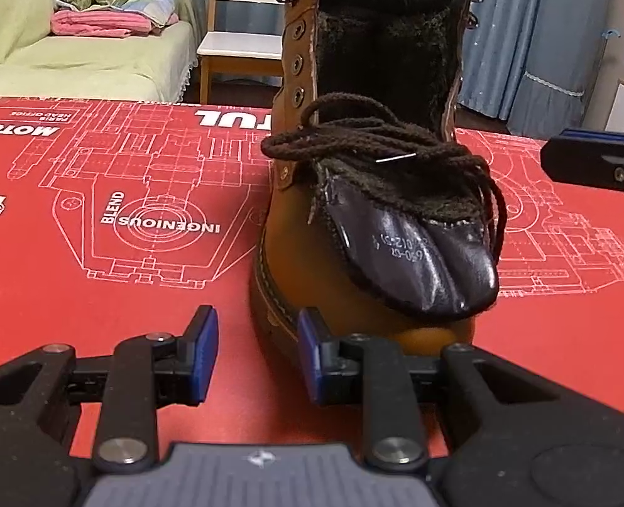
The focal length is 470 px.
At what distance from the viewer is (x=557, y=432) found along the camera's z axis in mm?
70

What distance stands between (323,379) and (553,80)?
2.687 metres

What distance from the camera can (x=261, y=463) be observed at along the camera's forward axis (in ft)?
0.220

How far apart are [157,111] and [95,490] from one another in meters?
0.433

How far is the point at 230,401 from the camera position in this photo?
0.205 metres

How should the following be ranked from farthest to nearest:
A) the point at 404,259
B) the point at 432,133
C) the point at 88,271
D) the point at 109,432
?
the point at 88,271 → the point at 432,133 → the point at 404,259 → the point at 109,432

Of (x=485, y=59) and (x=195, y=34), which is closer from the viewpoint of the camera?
(x=195, y=34)

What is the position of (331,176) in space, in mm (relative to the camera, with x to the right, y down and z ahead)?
(8, -31, 188)

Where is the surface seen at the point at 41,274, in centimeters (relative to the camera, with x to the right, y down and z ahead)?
(-15.6, 1.5, 24.2)

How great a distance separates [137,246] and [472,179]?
0.646 ft

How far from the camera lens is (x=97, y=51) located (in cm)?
138.7

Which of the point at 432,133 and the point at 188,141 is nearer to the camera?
the point at 432,133

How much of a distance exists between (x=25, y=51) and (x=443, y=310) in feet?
5.626

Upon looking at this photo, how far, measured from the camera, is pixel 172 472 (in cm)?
6.3

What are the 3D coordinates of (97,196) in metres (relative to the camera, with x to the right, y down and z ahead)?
(-0.153, -0.039, 0.309)

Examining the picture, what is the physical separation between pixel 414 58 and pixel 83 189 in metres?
0.247

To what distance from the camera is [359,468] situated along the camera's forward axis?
0.220 feet

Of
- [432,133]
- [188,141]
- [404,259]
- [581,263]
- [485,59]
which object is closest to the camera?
[404,259]

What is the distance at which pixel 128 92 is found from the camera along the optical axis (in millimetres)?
1133

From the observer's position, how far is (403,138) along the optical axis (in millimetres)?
213

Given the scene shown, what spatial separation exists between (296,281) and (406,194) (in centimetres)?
6.4

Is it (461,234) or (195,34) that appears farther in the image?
(195,34)

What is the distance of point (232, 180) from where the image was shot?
1.156 feet
